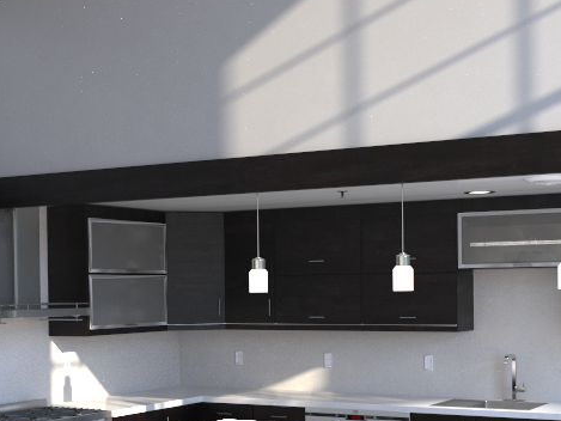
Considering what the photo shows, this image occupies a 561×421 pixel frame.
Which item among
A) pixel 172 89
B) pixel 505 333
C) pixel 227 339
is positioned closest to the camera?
pixel 172 89

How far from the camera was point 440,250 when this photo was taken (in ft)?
24.0

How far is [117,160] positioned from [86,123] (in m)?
0.33

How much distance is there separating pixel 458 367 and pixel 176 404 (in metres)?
2.05

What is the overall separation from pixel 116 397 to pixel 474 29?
4038 mm

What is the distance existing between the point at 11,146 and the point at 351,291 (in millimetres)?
2584

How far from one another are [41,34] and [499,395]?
390cm

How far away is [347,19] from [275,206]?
2.48m

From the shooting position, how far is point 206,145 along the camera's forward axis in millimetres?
5928

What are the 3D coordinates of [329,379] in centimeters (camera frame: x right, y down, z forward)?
(38, 130, 805)

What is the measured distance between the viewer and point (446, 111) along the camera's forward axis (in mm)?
5236

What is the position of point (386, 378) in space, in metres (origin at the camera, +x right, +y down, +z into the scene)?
(0.79, 1.25, 7.82)

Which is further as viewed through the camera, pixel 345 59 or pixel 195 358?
pixel 195 358

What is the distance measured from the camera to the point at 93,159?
6.32 metres

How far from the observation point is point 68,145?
6.42 meters

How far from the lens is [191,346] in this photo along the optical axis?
8.70 meters

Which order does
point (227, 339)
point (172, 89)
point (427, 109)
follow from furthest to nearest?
1. point (227, 339)
2. point (172, 89)
3. point (427, 109)

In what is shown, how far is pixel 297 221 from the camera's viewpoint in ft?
25.9

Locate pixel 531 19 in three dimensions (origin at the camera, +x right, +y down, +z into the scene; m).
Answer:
(1.17, -0.88, 5.06)

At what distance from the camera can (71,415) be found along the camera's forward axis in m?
6.68

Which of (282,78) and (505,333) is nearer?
(282,78)

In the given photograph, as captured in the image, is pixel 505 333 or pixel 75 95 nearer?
pixel 75 95

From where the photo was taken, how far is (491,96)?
5.13m
